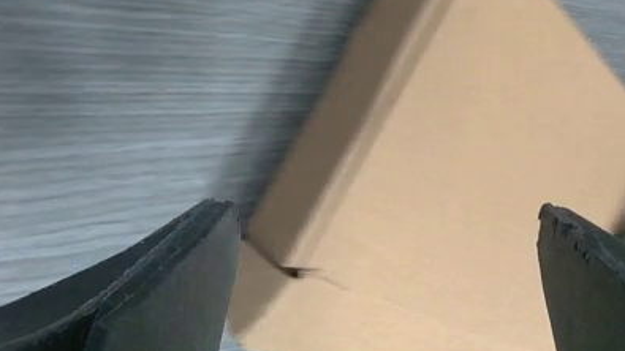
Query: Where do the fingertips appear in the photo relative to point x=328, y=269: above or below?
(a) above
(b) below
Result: a
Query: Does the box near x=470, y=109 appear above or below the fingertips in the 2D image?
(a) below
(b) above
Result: b
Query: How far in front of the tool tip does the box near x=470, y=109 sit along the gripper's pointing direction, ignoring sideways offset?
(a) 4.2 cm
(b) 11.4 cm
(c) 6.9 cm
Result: c
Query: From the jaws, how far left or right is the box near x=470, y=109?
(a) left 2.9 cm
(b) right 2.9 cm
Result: b
